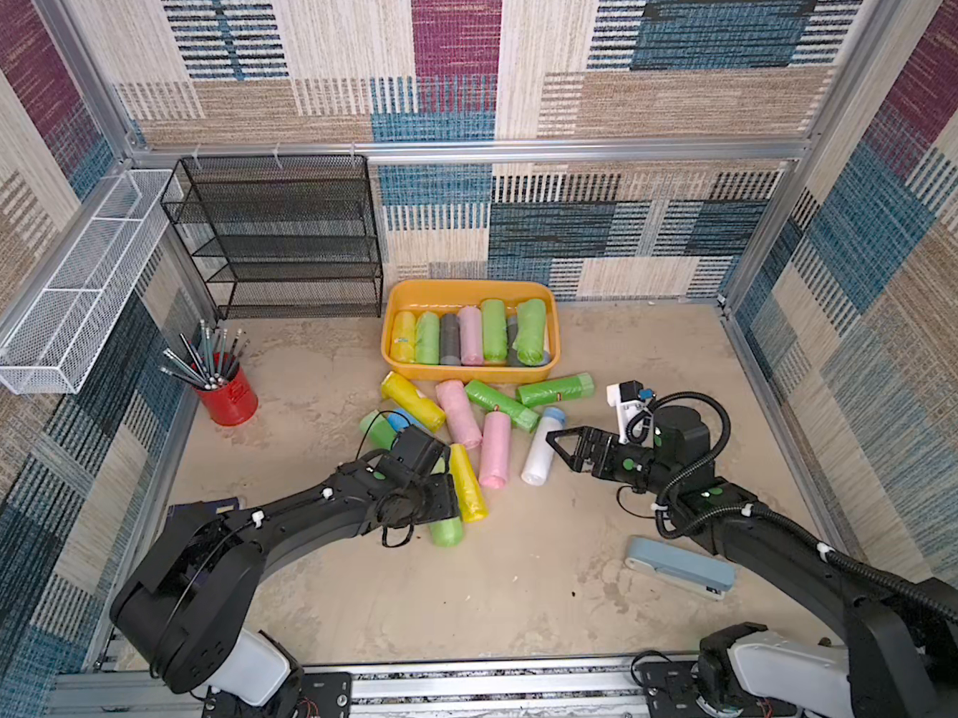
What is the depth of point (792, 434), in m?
1.069
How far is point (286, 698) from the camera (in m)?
0.648
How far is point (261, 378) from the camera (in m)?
1.140
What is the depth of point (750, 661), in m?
0.620
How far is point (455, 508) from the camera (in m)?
0.809
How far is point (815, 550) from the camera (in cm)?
52.3
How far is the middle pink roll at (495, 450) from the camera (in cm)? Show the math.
Edges: (495, 412), (495, 487)
Physical span ≈ 14.1 cm
Span in pixels = 487 - 412 = 75 px
Focal length ≈ 540 px
Distance = focal length · physical span / span in pixels = 540 · 14.1 / 75 = 101.5 cm
